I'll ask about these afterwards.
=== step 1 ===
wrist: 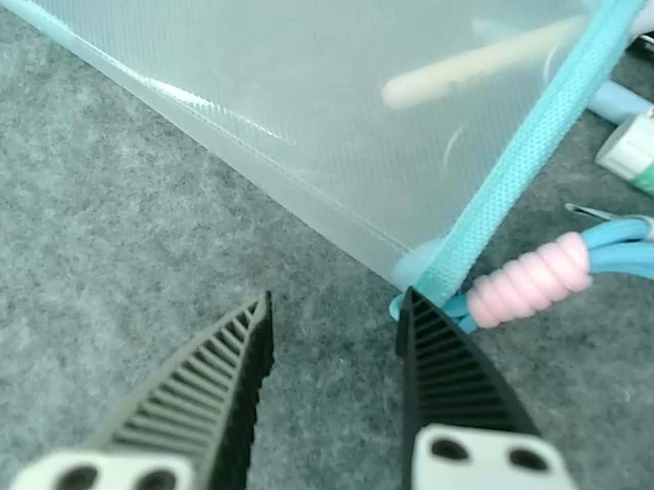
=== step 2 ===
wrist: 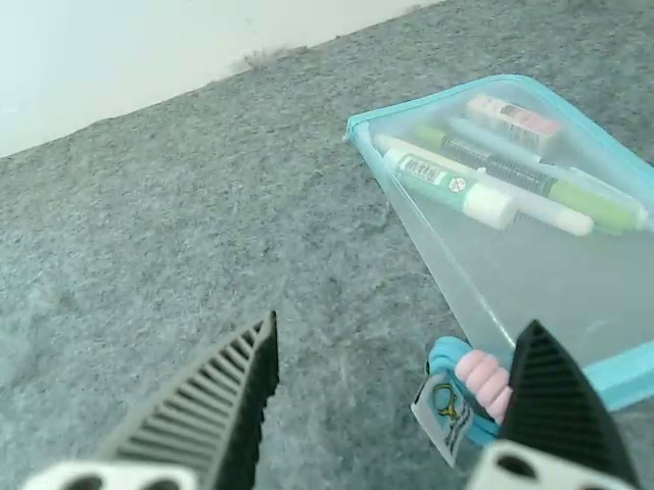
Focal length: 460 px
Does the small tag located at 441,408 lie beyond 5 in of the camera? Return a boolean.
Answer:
true
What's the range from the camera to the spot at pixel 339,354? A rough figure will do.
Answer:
9 in
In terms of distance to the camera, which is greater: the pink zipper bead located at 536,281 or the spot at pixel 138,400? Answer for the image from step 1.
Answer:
the pink zipper bead located at 536,281
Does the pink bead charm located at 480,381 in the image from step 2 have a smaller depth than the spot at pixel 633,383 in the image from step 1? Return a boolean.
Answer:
false
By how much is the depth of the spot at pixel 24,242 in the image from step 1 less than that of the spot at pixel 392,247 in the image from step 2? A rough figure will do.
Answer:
3 in
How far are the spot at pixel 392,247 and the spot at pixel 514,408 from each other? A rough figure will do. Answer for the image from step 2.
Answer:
7 in
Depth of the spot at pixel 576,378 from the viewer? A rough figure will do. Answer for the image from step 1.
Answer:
6 in
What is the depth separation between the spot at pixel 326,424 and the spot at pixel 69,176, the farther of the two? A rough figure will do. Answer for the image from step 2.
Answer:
6 in
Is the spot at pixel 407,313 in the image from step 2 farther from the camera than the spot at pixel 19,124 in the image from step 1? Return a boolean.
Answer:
true
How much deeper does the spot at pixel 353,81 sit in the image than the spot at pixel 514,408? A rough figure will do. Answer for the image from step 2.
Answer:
11 in
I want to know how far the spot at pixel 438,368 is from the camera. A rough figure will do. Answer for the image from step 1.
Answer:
4 in
